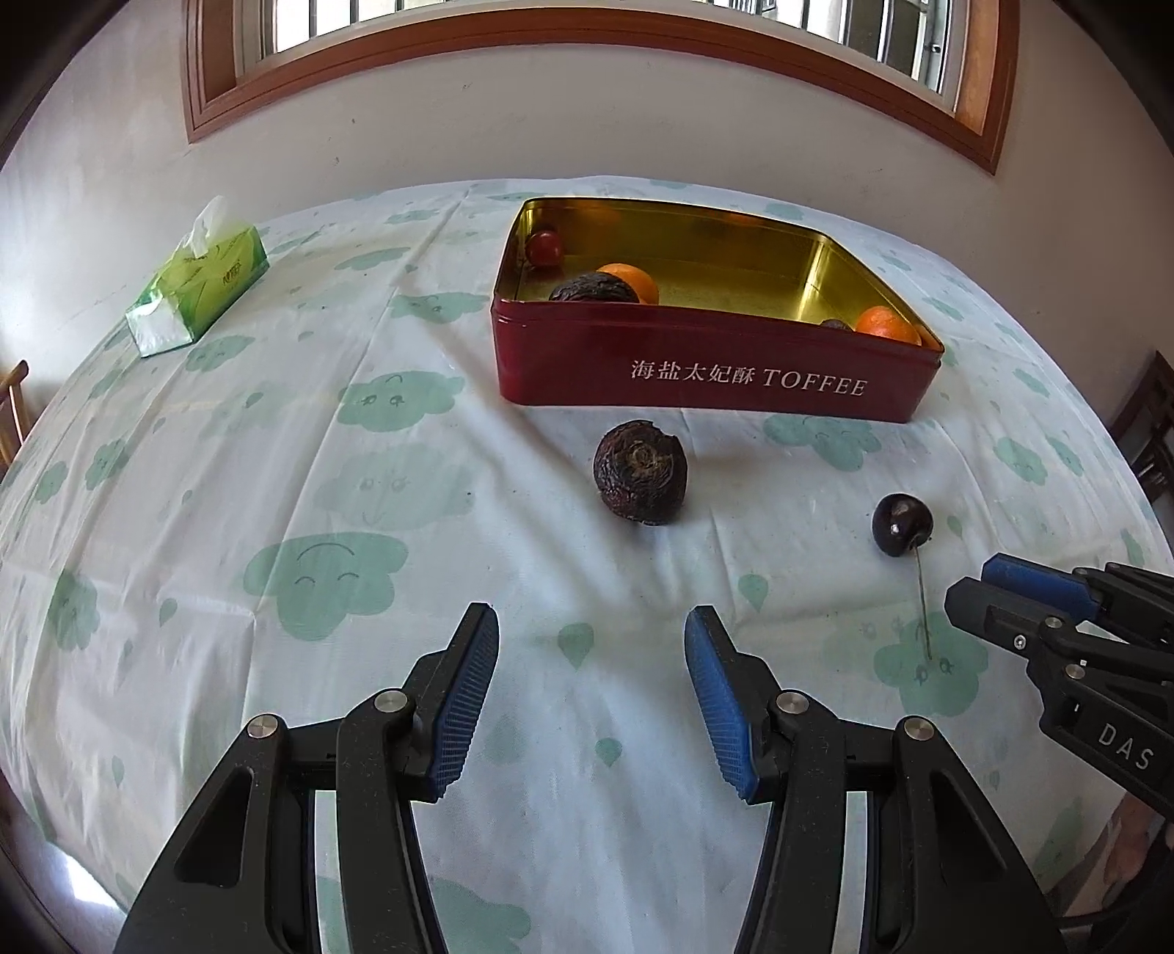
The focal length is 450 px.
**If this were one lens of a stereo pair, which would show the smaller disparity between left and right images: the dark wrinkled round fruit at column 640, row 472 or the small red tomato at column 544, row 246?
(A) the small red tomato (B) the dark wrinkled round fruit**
(A) the small red tomato

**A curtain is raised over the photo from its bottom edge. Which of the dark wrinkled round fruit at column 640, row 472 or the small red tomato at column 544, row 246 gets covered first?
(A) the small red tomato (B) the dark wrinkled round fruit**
(B) the dark wrinkled round fruit

